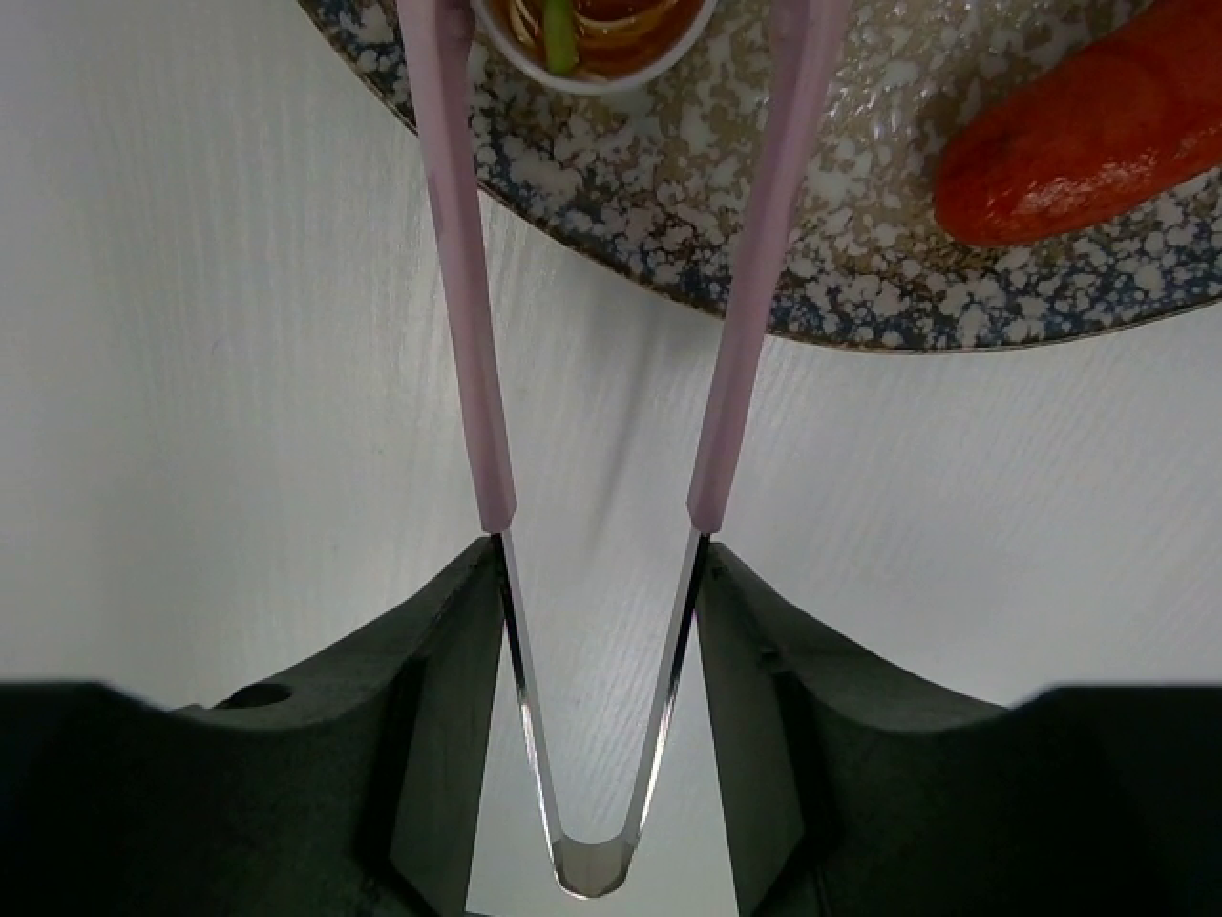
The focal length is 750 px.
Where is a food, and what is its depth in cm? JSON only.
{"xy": [1117, 125], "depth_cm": 11.9}
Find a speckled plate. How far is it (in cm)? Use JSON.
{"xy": [634, 180], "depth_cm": 14.7}
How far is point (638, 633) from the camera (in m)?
0.23
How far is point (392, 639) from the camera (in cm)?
9.4
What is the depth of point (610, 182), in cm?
14.6
